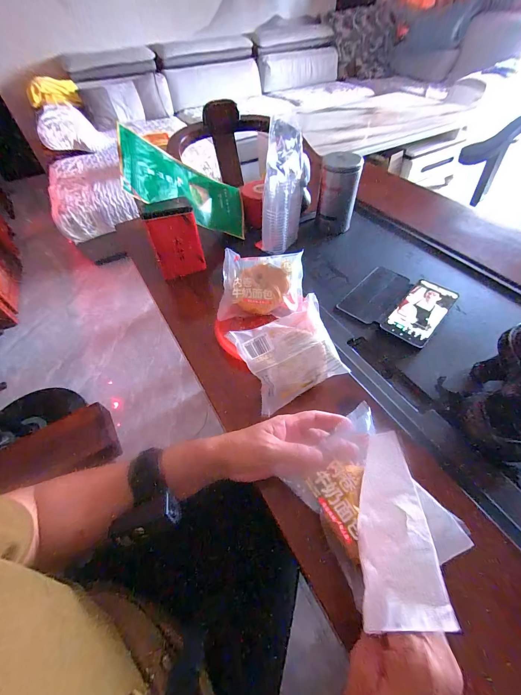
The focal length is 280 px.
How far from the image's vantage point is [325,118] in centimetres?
197.5

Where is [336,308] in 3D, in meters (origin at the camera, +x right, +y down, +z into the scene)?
(0.143, -0.073, 0.528)

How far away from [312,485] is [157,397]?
106.1 centimetres

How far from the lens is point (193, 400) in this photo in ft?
3.95

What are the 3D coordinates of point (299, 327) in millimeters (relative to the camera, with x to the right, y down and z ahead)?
(53, -26, 379)

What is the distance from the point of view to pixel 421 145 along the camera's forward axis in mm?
2052

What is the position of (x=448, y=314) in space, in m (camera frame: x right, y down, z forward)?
(0.337, -0.058, 0.503)

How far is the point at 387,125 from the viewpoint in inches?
79.53

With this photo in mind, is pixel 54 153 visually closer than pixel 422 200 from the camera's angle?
No

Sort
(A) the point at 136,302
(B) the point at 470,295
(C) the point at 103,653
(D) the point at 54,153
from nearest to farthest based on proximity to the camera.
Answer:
(C) the point at 103,653 < (B) the point at 470,295 < (A) the point at 136,302 < (D) the point at 54,153

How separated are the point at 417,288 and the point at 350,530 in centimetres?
46.1

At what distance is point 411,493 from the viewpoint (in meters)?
0.24

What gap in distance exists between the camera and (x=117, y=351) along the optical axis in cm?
140.1

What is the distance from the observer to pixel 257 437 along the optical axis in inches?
11.95

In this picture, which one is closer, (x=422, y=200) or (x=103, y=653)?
(x=103, y=653)

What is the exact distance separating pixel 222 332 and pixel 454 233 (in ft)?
1.97

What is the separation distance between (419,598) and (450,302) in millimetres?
473

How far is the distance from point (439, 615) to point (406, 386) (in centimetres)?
29.0

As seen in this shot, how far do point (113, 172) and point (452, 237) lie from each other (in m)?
1.94

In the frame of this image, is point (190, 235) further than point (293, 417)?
Yes

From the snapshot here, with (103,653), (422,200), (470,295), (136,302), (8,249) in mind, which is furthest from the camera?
(8,249)

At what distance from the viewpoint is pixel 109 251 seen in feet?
5.57

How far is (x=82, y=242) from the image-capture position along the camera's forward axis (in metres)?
1.67
